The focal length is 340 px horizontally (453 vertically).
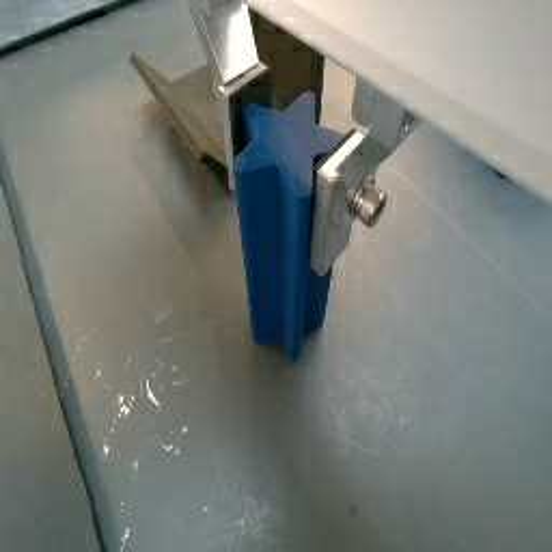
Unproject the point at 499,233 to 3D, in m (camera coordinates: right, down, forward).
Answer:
(0.155, -0.021, 0.226)

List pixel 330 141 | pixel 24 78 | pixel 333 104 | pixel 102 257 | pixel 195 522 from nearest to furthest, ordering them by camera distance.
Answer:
pixel 330 141 → pixel 195 522 → pixel 102 257 → pixel 333 104 → pixel 24 78

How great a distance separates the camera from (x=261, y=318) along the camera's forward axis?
0.178m

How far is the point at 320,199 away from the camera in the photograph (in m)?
0.110

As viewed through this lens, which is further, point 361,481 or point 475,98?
point 361,481

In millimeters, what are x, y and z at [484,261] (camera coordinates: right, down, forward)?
(139, -7, 216)

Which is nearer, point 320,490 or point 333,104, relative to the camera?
point 320,490

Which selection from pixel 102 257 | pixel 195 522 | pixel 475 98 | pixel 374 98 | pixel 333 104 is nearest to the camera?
pixel 475 98

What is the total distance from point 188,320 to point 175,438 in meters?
0.053

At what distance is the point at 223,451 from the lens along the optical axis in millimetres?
171

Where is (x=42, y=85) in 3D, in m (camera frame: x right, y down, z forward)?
(-0.222, -0.139, 0.324)

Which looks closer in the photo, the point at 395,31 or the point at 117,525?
the point at 395,31

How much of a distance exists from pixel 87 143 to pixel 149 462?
21.4cm

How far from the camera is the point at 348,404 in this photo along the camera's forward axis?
0.588 ft

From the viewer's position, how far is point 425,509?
6.14 inches

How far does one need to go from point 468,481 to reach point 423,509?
0.026m

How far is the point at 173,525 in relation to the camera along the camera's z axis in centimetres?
15.7

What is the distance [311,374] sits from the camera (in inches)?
7.38

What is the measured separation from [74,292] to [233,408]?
0.123 meters

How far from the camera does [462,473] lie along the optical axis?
162mm

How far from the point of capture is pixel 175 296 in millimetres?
213

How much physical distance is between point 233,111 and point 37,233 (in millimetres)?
191

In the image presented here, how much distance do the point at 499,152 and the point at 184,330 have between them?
0.570ft
